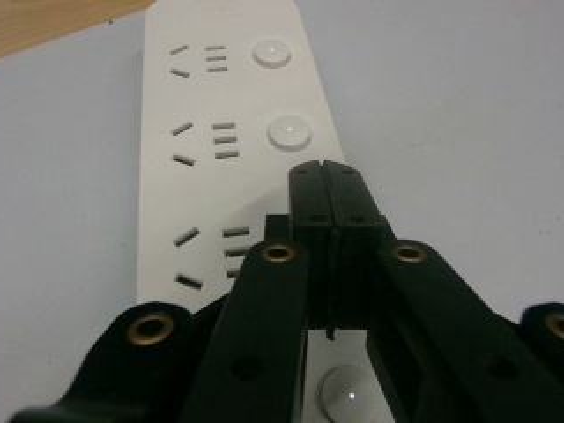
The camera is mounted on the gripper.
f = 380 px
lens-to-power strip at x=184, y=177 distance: 5 inches
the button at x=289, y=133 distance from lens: 5 inches
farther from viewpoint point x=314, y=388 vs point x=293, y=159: point x=293, y=159
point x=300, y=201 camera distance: 4 inches
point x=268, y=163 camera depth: 5 inches
